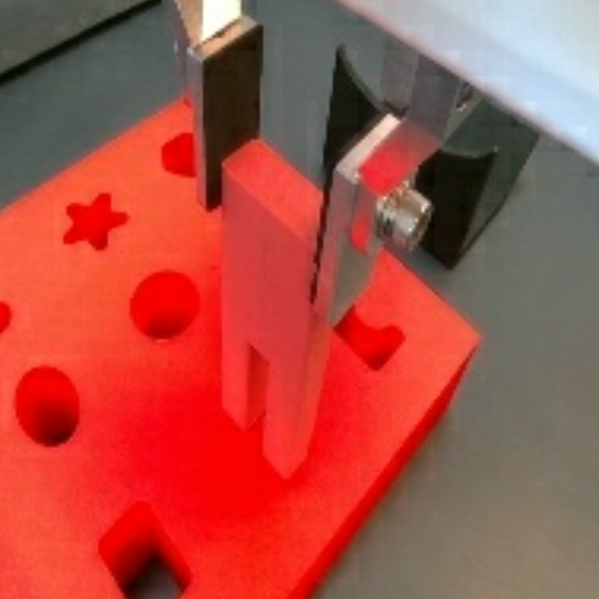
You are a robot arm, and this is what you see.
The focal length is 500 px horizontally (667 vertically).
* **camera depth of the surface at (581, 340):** 0.34 metres
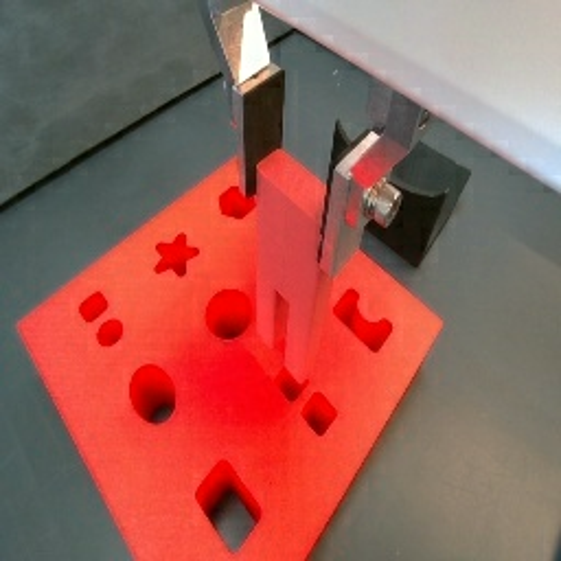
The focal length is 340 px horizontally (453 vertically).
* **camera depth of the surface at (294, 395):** 0.25 metres
